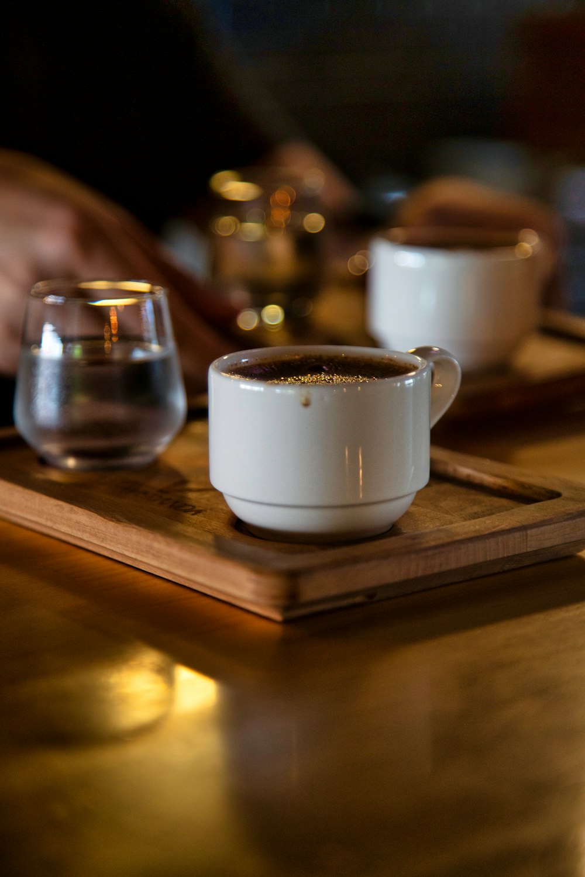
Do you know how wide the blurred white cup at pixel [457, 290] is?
8.5 cm.
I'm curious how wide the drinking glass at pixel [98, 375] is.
7.2 cm.
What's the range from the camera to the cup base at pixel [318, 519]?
53.4 cm.
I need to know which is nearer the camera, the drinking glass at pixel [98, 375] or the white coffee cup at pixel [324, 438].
The white coffee cup.
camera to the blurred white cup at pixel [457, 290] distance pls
78.8 cm.
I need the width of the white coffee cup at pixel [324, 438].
8.4 cm.
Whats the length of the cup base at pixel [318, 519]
5.4 cm.
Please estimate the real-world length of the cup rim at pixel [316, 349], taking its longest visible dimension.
7.6 cm.
